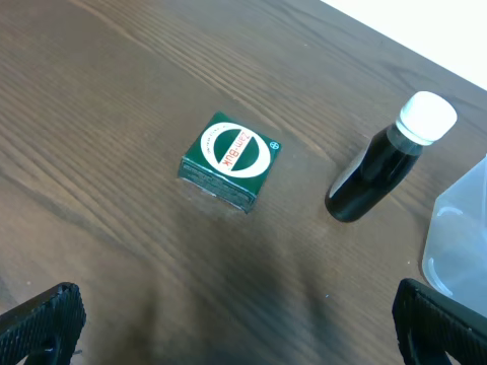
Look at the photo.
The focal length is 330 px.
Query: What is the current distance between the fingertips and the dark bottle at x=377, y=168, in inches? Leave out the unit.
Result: 7.1
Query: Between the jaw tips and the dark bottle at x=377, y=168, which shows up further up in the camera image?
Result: the dark bottle at x=377, y=168
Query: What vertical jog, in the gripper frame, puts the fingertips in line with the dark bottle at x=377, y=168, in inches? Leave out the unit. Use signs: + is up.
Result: -0.8
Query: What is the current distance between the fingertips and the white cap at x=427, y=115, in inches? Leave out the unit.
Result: 7.1
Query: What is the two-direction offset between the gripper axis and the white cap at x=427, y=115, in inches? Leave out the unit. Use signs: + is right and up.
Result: 4.8, 0.8
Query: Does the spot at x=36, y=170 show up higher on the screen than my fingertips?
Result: yes
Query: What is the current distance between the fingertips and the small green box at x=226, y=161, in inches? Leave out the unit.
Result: 6.3
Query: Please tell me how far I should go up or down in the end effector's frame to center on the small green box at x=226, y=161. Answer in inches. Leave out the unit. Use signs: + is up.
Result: -0.9
